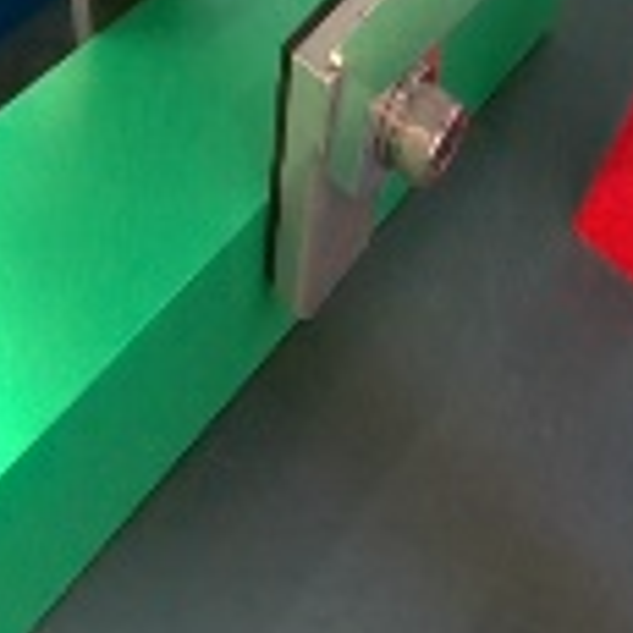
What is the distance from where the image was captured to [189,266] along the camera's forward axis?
0.127 metres

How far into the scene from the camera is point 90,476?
0.126 metres

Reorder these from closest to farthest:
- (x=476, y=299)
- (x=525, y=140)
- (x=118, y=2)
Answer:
(x=118, y=2)
(x=476, y=299)
(x=525, y=140)

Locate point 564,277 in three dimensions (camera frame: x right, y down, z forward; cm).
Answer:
(5.0, -0.6, 18.6)

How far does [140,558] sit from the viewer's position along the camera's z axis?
0.136 metres

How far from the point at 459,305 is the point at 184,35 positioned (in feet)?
0.219

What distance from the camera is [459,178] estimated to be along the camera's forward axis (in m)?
0.194

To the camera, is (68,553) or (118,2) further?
(118,2)

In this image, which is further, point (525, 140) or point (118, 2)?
point (525, 140)

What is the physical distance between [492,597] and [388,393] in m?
0.033

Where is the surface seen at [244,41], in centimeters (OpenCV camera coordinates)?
(-1.3, -3.7, 15.6)

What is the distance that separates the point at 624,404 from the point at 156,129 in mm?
97

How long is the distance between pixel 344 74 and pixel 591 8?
0.136 meters

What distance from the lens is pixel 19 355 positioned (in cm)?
11.4

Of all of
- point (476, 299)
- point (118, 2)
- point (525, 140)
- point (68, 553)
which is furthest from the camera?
point (525, 140)

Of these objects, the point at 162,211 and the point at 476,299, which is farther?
the point at 476,299

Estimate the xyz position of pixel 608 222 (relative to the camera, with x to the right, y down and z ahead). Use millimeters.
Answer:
(59, -14, 188)

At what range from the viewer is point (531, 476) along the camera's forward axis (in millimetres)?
161

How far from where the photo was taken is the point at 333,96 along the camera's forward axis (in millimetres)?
121

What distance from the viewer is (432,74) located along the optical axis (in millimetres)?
125

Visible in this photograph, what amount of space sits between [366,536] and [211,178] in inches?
2.04

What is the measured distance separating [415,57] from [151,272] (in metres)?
0.043

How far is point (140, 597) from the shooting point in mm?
133
